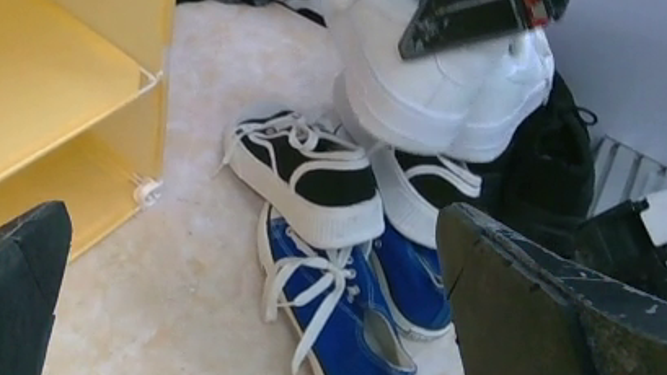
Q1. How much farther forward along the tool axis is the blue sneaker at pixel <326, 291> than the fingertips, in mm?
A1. 169

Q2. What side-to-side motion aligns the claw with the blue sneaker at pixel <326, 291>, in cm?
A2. 6.3 right

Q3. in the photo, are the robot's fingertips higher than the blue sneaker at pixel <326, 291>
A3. yes

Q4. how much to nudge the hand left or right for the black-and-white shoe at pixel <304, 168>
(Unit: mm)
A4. 43 right

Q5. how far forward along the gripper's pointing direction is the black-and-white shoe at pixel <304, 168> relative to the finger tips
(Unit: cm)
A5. 25.0

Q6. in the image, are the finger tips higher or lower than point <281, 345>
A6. higher

